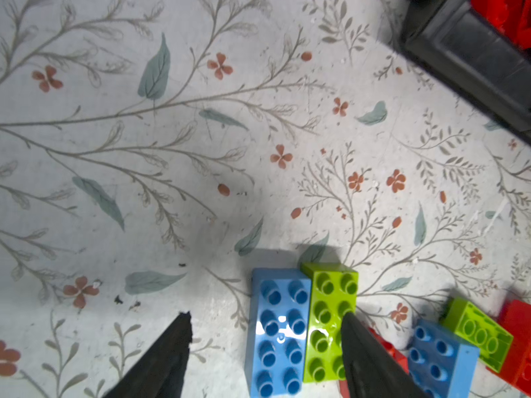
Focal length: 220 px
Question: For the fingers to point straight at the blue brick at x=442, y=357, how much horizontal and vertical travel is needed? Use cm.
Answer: Adjust 12.3 centimeters right and 7.3 centimeters down.

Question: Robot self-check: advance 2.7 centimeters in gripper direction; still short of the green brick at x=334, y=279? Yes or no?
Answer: Yes

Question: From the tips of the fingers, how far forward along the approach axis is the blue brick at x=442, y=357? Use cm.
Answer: 2.9 centimeters from the fingertips.

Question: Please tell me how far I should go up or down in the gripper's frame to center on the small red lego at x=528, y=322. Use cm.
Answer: It's 8.0 centimeters down.

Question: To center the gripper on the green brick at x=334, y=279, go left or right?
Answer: The green brick at x=334, y=279? right.

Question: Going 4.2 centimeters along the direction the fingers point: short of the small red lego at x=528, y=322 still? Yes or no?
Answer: Yes

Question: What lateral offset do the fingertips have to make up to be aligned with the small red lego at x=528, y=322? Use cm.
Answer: My estimate is 21.8 centimeters right.

